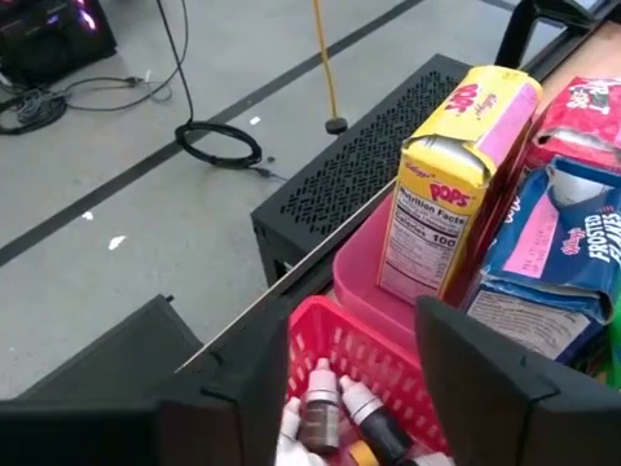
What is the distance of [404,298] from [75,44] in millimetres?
2190

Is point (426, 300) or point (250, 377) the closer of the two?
point (250, 377)

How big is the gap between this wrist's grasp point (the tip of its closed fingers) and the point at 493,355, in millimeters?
43

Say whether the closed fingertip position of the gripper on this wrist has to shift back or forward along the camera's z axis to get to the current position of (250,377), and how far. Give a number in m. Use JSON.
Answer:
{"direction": "back", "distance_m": 0.044}

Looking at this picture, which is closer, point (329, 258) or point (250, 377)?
point (250, 377)

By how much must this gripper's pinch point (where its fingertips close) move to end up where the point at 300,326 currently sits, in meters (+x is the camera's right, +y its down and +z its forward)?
(-0.015, 0.026, 0.097)

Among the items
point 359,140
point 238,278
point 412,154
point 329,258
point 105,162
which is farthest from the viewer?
point 105,162

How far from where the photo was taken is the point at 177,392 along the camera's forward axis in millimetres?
60

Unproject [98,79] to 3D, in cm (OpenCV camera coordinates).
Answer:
(-95.8, -69.5, 189.5)

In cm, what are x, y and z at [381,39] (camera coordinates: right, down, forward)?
(34.1, -93.2, 201.7)

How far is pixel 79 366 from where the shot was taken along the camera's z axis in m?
0.585

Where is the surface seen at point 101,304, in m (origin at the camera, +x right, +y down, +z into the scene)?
(-0.606, 0.209, 1.210)

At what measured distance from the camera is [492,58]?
1.876m

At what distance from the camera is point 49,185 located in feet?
4.955

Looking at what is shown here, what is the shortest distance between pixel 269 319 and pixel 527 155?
6.01 inches

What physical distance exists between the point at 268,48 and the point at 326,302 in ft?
6.594

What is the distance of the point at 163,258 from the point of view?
51.04 inches

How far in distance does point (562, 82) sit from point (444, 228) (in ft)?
1.024

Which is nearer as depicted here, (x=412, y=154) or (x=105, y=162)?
(x=412, y=154)

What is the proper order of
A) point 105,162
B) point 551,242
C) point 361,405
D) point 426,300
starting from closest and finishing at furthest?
point 426,300 < point 551,242 < point 361,405 < point 105,162

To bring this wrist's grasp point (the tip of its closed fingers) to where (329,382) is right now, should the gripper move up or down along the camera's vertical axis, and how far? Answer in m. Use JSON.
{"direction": "down", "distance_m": 0.059}

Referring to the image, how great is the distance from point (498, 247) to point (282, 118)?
1.602m

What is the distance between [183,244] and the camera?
1.327 meters

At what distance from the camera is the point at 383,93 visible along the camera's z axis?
175.8 centimetres

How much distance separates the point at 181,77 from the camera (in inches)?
73.25

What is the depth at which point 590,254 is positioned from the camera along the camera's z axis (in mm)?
139

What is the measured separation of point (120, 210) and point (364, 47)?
1.324m
